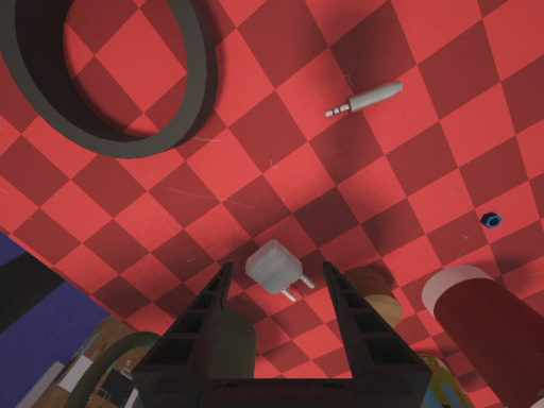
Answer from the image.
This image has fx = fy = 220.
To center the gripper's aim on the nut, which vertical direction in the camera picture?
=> up
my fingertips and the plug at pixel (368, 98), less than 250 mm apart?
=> Yes.
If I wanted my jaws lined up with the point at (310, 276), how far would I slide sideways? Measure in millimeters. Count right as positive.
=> 27
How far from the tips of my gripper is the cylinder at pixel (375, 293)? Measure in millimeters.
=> 68
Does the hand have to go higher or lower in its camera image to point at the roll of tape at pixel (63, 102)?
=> up
